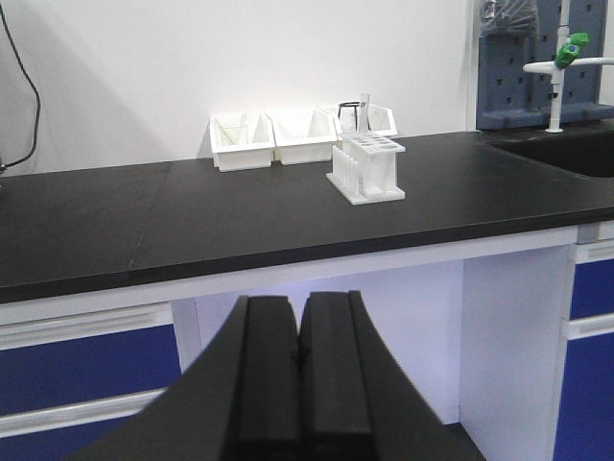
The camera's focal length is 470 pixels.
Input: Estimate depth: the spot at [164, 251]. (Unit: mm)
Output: About 717 mm
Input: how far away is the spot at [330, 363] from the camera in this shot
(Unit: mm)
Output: About 90 mm
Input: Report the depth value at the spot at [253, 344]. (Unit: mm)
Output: About 99 mm
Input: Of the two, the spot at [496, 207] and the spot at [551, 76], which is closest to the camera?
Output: The spot at [496, 207]
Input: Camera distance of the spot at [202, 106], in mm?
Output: About 1337 mm
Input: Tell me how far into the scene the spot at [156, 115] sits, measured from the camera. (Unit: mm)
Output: About 1324 mm
